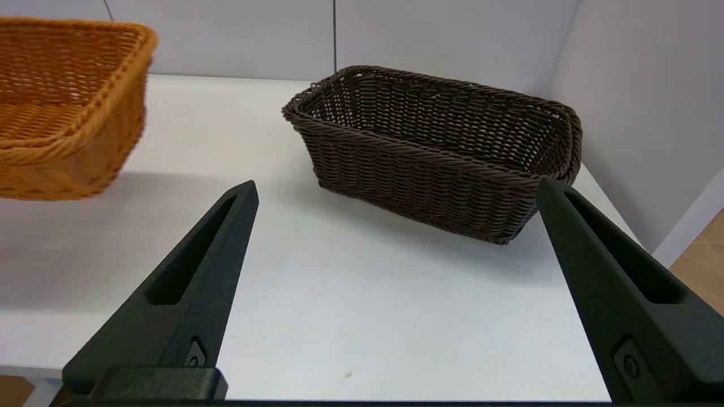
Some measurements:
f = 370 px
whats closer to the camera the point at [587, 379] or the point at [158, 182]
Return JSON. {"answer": "point at [587, 379]"}
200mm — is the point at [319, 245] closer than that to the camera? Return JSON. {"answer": false}
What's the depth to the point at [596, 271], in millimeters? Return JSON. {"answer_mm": 85}
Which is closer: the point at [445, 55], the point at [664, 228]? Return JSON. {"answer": "point at [664, 228]"}
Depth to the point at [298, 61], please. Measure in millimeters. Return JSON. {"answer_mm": 724}
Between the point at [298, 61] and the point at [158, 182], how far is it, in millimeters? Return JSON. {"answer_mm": 397}
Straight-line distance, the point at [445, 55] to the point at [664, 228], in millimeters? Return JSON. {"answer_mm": 459}
